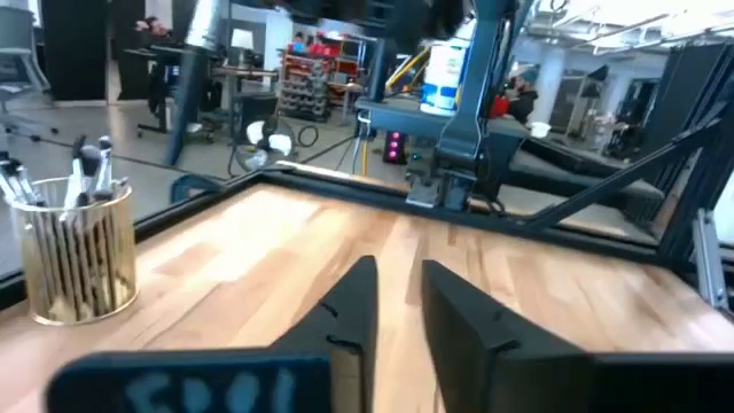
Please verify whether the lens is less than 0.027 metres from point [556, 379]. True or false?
False.
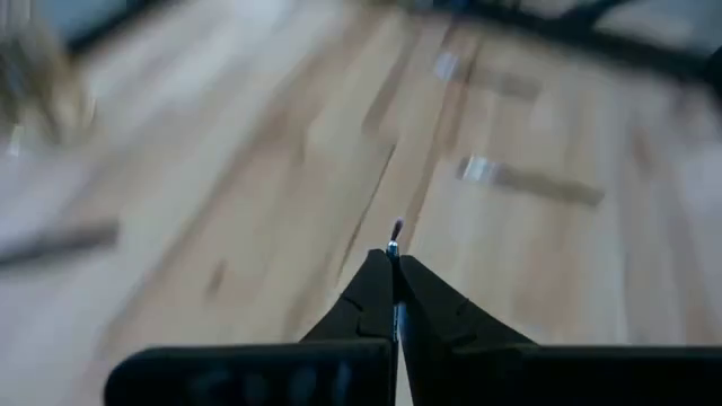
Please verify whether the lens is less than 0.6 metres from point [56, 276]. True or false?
True.
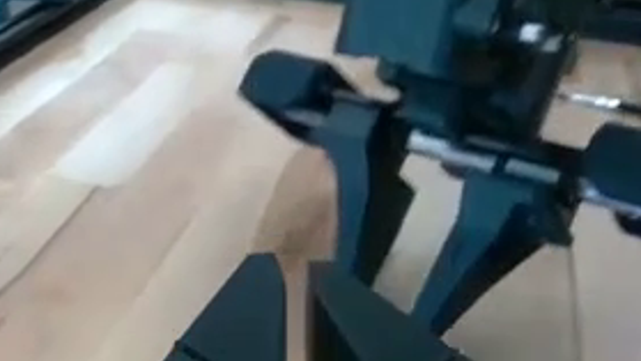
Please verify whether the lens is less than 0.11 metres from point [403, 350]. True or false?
True.
